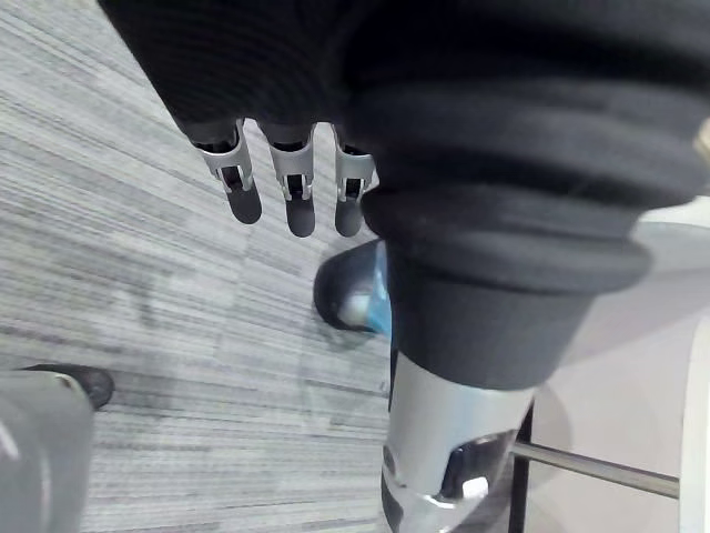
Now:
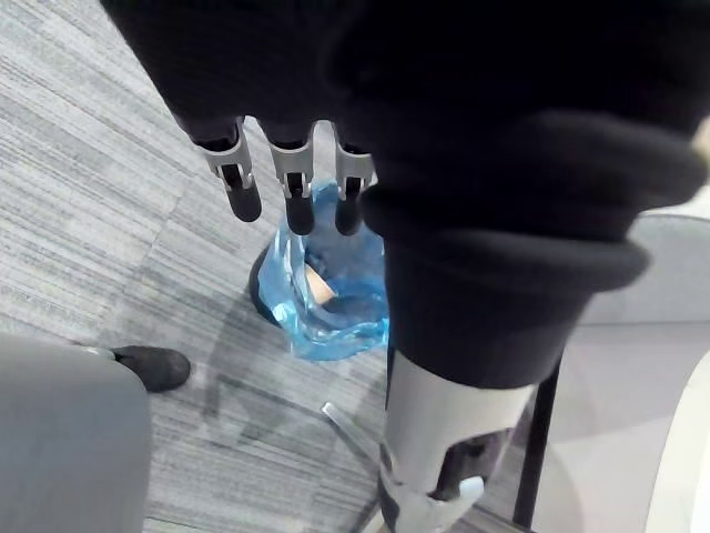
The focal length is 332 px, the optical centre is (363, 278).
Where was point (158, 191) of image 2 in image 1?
[232, 234]
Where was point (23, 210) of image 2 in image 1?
[131, 277]
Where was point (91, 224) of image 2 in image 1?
[188, 277]
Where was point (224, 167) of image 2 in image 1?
on the gripper
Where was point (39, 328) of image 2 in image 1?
[169, 377]
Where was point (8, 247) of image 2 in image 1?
[127, 314]
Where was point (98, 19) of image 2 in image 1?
hidden
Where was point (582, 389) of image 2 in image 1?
hidden
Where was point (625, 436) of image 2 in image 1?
[590, 365]
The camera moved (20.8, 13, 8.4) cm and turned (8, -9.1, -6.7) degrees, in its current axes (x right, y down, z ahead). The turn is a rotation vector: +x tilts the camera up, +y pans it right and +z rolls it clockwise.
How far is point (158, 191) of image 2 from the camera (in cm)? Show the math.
In image 1: (232, 234)
Lens distortion: small
With the camera's turn undone = (232, 234) rotated by (-8, 9.1, 6.7) degrees = (294, 270)
Parallax in x = 294 - 158 = 136 px
Pixels from centre = 294 - 363 = -69 px
Depth = (focal length * move right - pixels from centre * move ahead) / parallax = (332 * 20.8 - (-69) * 8.4) / 136 = (6905.6 - (-579.6)) / 136 = 7485.2 / 136 = 55.0 cm
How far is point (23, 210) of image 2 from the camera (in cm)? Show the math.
In image 1: (131, 277)
Lens distortion: small
With the camera's turn undone = (131, 277) rotated by (-8, 9.1, 6.7) degrees = (200, 300)
Parallax in x = 200 - 23 = 177 px
Pixels from centre = 200 - 363 = -163 px
Depth = (focal length * move right - pixels from centre * move ahead) / parallax = (332 * 20.8 - (-163) * 8.4) / 177 = (6905.6 - (-1369.2)) / 177 = 8274.8 / 177 = 46.8 cm
